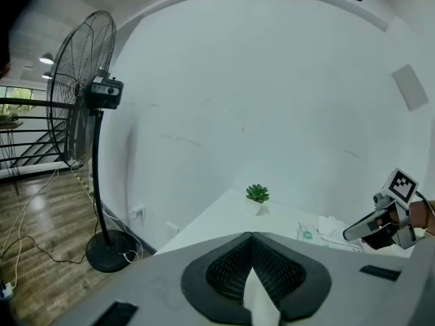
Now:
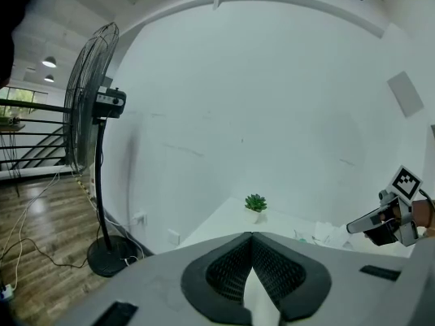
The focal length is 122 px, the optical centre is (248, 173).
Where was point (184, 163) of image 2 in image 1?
[182, 153]
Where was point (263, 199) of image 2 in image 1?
[265, 189]
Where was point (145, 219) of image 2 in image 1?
[144, 212]
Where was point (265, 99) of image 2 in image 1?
[267, 87]
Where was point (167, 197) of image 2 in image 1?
[165, 189]
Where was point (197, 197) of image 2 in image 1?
[197, 188]
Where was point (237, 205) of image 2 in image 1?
[237, 196]
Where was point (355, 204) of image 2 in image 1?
[359, 197]
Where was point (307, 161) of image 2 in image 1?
[311, 151]
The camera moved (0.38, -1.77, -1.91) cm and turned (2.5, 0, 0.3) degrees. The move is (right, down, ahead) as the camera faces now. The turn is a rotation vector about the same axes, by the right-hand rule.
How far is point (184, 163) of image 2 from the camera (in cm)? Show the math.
Match in image 1: (182, 153)
Lens distortion: too large to triangulate
Depth ≈ 55.9 cm
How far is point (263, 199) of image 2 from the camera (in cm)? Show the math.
Match in image 1: (265, 189)
Lens distortion: small
Corrected for the turn = (265, 189) rotated by (-2.5, 0, -0.3) degrees = (265, 194)
Parallax in y = 194 − 199 = -5 px, too small to triangulate
Depth ≈ 38.2 cm
